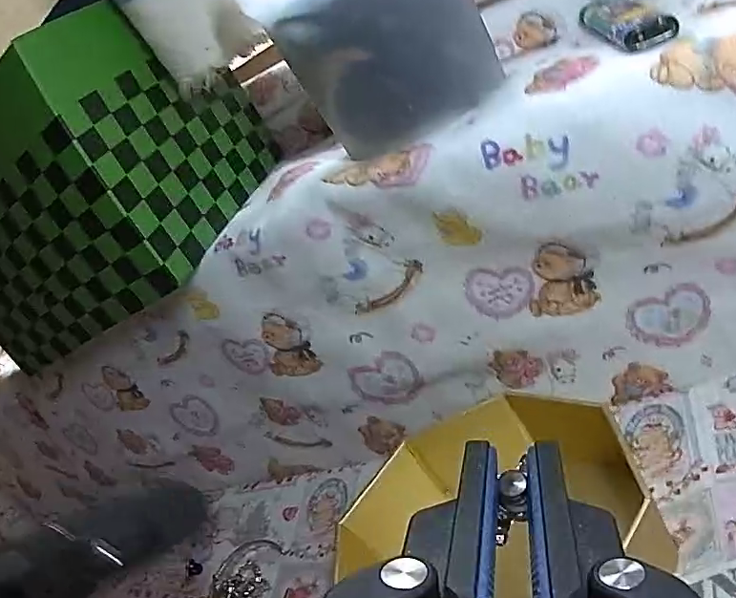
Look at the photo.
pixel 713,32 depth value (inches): 6.1
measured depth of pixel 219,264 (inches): 10.3
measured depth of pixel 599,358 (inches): 9.4
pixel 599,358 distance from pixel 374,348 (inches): 4.0
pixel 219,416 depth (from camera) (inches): 13.0
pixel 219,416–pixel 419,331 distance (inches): 5.7
